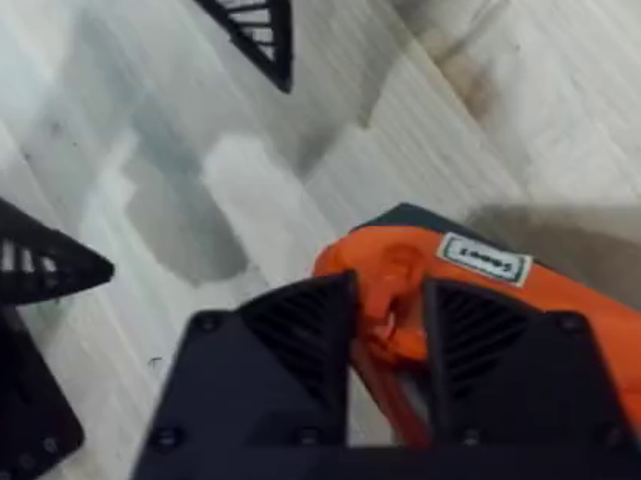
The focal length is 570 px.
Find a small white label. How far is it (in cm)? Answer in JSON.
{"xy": [499, 265], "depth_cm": 22.4}
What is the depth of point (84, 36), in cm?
33.2
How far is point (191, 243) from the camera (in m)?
0.317
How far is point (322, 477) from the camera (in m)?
0.107
